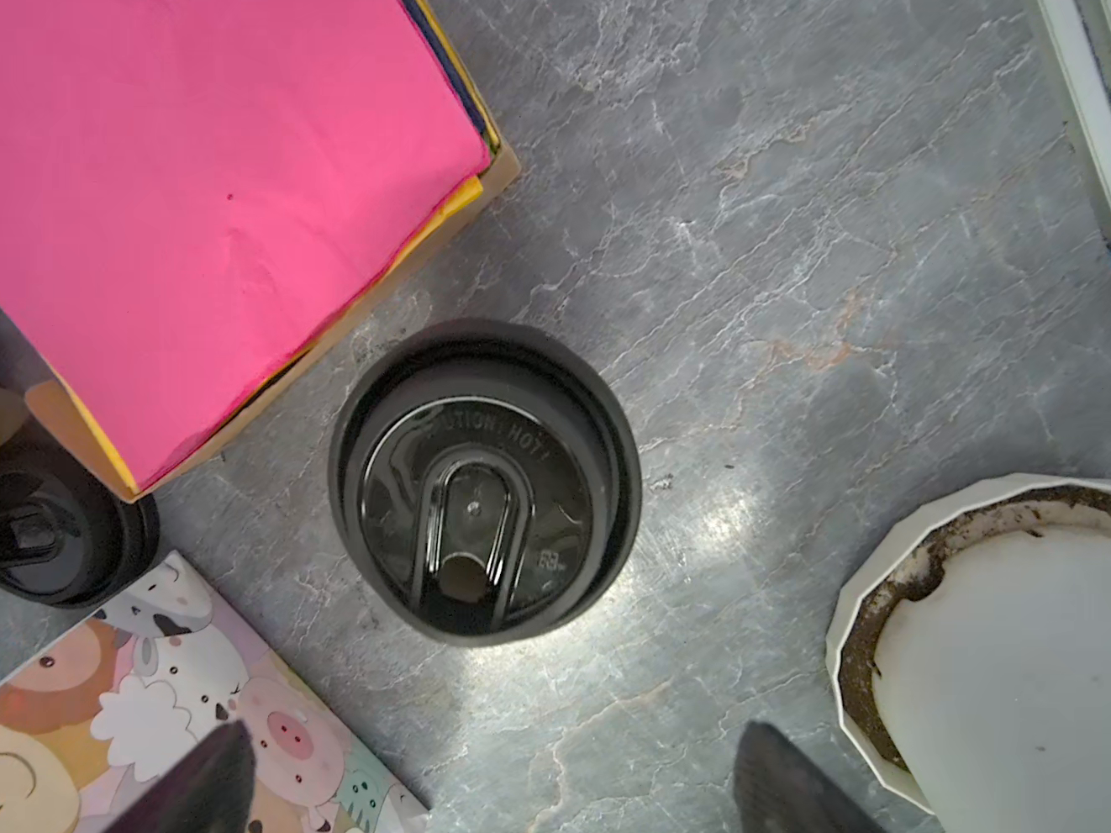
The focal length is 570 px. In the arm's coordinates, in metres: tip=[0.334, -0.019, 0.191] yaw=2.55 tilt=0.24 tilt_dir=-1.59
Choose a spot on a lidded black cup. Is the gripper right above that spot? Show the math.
Lidded black cup: pixel (485, 479)
Spot straight below the gripper: (518, 585)
Error right in the image ≈ -0.009 m
Error up in the image ≈ 0.026 m
Image right, in the arm's axes = (cos(yaw), sin(yaw)) = (cos(2.55), sin(2.55)) = (-0.830, 0.558)
Image up, in the arm's axes = (-sin(yaw), cos(yaw)) = (-0.558, -0.830)
Move = error right × image right + error up × image up = -0.009 × (-0.830, 0.558) + 0.026 × (-0.558, -0.830) = (-0.007, -0.027) m
Target = tip + move = (0.334, -0.019) + (-0.007, -0.027) = (0.327, -0.046) m
Distance to move = √((-0.007)² + (-0.027)²) = 0.028 m
Lined up (within 0.02 m)? 0.028 ≥ 0.02, so no
